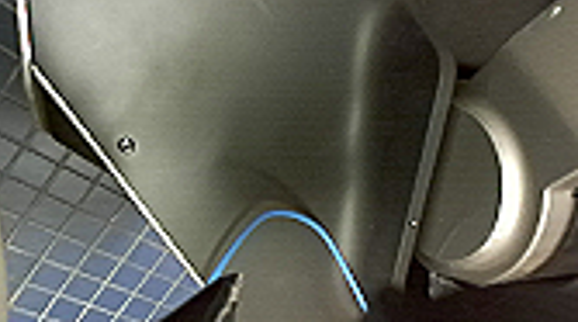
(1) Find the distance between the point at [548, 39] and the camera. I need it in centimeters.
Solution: 15.0 cm
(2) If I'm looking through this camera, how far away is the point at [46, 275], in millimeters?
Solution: 491 mm
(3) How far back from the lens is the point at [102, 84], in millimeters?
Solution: 166 mm
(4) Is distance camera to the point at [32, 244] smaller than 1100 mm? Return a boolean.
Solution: True
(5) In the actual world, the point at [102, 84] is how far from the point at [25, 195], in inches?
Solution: 16.1 in
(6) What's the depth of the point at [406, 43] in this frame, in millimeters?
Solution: 189 mm
